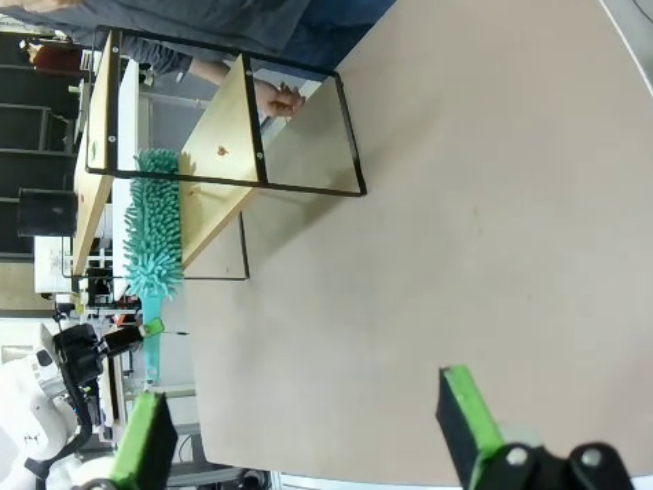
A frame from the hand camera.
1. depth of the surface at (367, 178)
~71.4 centimetres
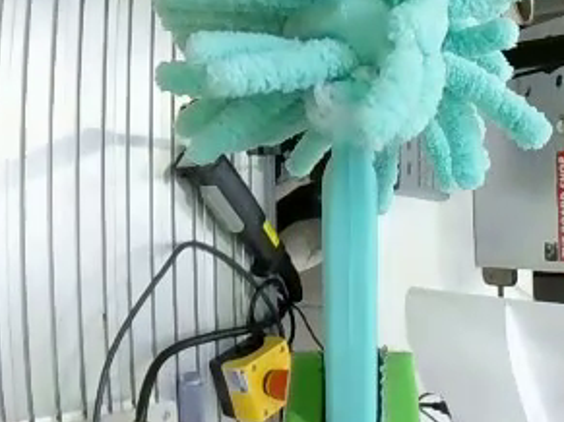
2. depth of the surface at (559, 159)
~92.6 centimetres
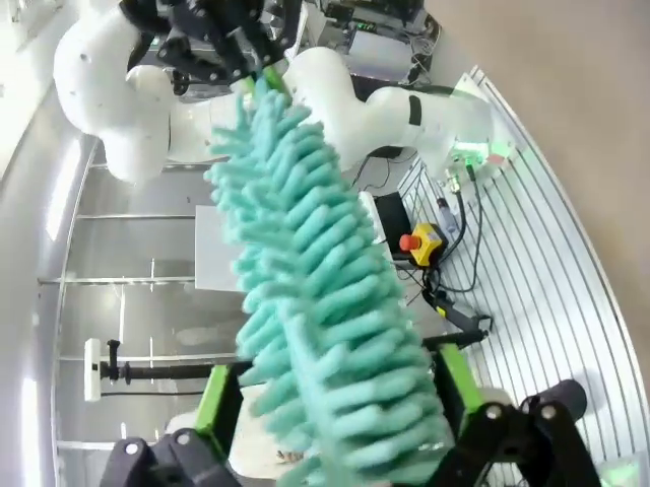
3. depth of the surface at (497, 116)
~51.2 centimetres
